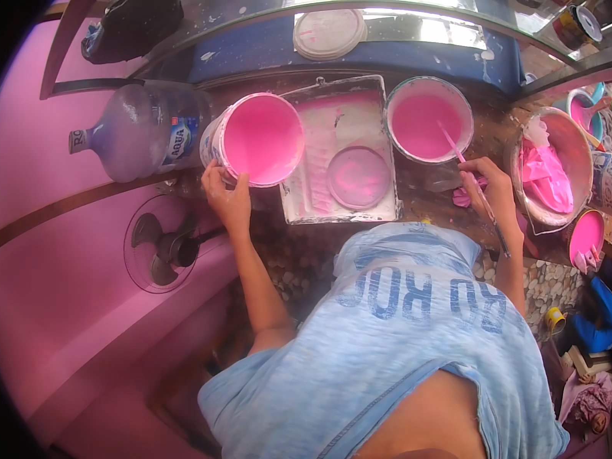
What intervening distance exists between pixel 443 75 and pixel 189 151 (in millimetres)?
657

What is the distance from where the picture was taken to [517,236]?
0.242m

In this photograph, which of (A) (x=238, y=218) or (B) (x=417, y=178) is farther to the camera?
(B) (x=417, y=178)

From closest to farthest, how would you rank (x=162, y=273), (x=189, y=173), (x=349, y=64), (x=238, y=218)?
(x=238, y=218)
(x=349, y=64)
(x=189, y=173)
(x=162, y=273)

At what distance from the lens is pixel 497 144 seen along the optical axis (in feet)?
1.310

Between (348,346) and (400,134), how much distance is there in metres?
0.423

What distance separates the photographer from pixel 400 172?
53.1 cm

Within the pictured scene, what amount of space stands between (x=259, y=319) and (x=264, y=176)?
1.103ft

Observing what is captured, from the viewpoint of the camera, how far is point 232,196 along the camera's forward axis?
1.200 feet

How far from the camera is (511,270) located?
9.70 inches

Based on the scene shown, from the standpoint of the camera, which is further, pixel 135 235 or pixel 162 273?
pixel 162 273

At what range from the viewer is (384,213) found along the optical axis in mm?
527

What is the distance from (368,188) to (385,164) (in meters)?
0.069

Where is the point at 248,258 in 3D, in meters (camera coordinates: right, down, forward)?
(-0.095, 0.047, 0.375)

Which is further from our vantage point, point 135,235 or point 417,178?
point 135,235

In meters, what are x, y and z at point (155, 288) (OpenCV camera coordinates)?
(-0.748, 0.285, 0.958)

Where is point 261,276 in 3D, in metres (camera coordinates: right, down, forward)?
(-0.075, 0.078, 0.383)

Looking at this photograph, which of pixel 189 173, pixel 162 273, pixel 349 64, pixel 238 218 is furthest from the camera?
pixel 162 273

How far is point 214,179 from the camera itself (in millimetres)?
368

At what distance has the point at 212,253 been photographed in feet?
4.167

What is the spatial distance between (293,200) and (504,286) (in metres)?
0.519

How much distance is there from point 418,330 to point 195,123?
65.8cm

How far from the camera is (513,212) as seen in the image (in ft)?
0.798
